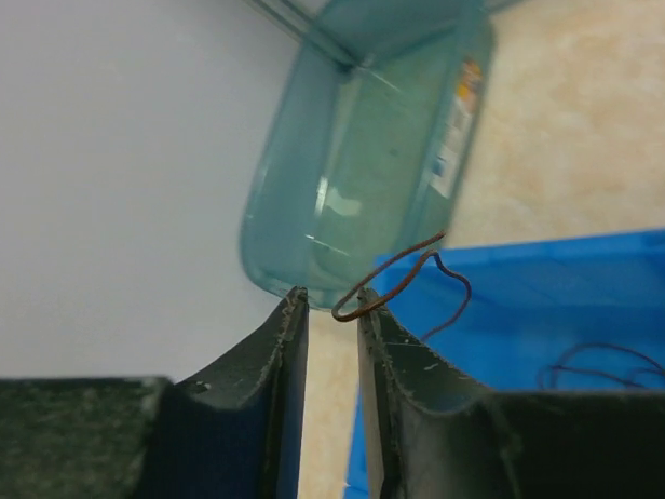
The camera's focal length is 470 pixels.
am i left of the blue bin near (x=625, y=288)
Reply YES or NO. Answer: YES
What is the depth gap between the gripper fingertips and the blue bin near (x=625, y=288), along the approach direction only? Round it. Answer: 7 centimetres
